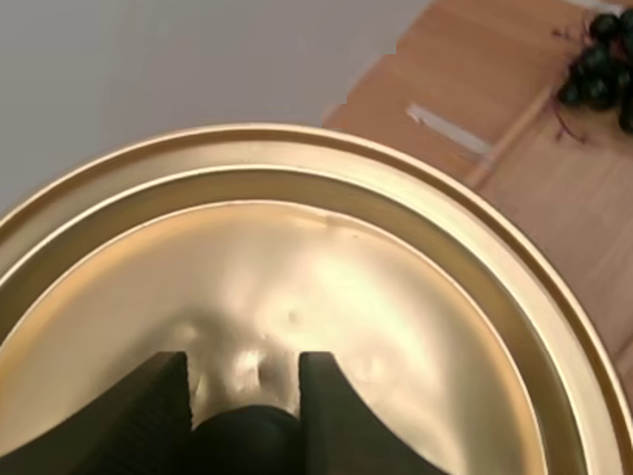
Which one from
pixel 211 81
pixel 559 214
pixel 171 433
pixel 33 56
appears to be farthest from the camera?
pixel 559 214

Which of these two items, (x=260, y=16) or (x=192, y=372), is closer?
(x=192, y=372)

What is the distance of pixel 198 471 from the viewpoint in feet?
0.380

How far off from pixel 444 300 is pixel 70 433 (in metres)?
0.092

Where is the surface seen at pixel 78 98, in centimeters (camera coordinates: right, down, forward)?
(-13.3, -7.8, 33.1)

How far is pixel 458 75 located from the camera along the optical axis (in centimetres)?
58.4

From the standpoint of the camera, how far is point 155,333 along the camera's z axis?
14.3 centimetres

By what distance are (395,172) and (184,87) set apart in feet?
0.860

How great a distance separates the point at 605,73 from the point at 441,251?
15.87 inches

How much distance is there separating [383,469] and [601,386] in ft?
0.271

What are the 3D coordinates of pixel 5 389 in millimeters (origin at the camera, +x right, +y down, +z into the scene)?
(-74, 36, 141)

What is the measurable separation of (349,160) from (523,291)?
0.170ft

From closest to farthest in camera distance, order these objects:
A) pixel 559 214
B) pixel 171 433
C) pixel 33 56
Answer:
pixel 171 433
pixel 33 56
pixel 559 214

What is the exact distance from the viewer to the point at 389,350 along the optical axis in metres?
0.144

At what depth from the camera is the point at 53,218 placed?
14.5 cm

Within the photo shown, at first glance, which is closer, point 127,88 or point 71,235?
point 71,235

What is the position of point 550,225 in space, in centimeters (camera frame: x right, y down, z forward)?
(18.3, -1.0, 47.4)

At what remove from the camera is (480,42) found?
0.584m

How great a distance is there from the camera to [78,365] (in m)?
0.141

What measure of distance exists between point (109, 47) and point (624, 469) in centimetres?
31.0

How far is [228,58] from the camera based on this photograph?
15.27 inches

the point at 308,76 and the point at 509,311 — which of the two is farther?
the point at 308,76

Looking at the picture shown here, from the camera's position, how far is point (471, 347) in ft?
0.473
